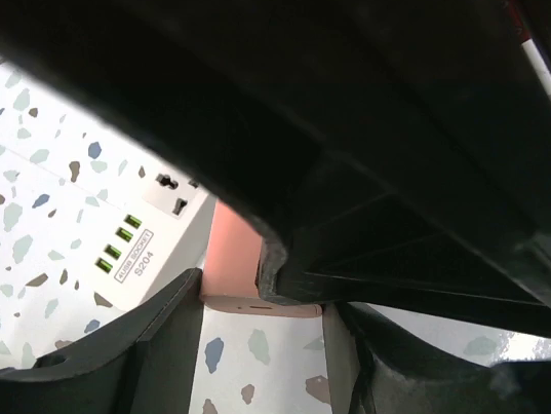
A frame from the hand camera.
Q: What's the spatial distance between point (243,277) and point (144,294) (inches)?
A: 4.7 inches
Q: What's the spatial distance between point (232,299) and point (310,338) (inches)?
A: 4.1 inches
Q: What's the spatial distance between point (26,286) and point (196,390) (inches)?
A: 6.1 inches
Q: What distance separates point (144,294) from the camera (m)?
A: 0.228 metres
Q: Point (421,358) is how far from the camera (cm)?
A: 6.7 centimetres
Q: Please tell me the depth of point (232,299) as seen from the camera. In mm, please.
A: 135 millimetres
